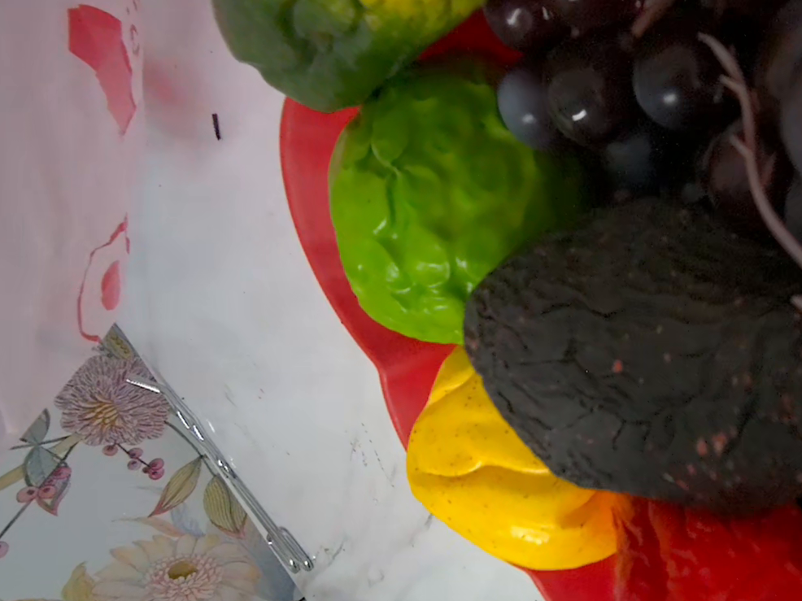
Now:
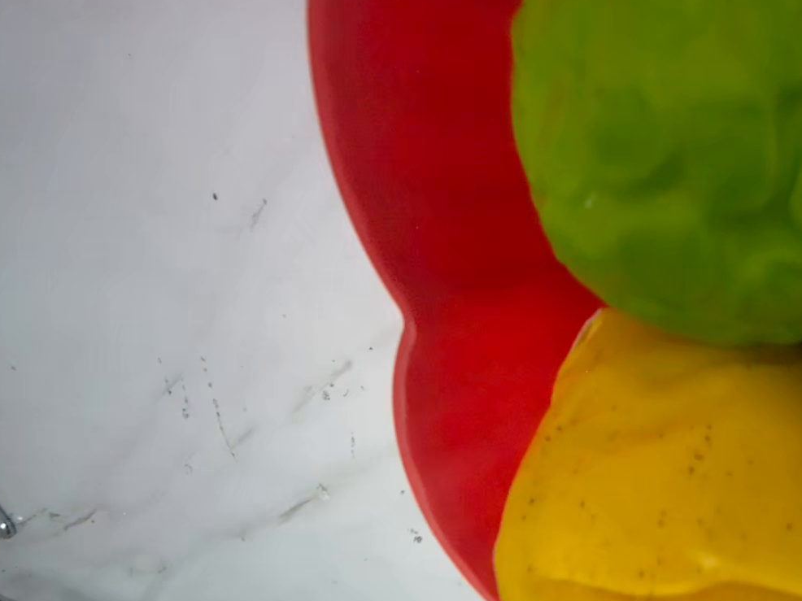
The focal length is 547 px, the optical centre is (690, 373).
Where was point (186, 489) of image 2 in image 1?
[379, 515]
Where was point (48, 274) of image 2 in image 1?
[288, 390]
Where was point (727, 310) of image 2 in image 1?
[444, 323]
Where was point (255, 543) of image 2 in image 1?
[420, 546]
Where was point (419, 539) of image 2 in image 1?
hidden
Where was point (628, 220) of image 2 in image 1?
[384, 294]
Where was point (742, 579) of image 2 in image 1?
[486, 460]
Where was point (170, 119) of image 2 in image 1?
[313, 282]
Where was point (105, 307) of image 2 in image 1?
[315, 403]
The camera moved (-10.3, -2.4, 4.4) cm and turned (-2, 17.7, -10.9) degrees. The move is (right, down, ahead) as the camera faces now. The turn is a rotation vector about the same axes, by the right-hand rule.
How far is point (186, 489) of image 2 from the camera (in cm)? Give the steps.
In image 1: (379, 515)
Lens distortion: small, but non-square pixels can throw off triangulation
Depth by eye ≈ 26.6 cm
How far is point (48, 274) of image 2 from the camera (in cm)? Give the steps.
In image 1: (288, 390)
Lens distortion: small
With the camera's turn undone = (288, 390) rotated by (2, -17.7, 10.9) degrees = (-55, 249)
Shift in x = -55 - 48 = -103 px
Pixels from centre = -55 - 690 = -745 px
Depth = (focal length * move right - pixels from centre * move ahead) / shift = (547 * (-10.3) - (-745) * 4.4) / (-103) = (-5634.1 - (-3278)) / (-103) = -2356.1 / (-103) = 22.9 cm
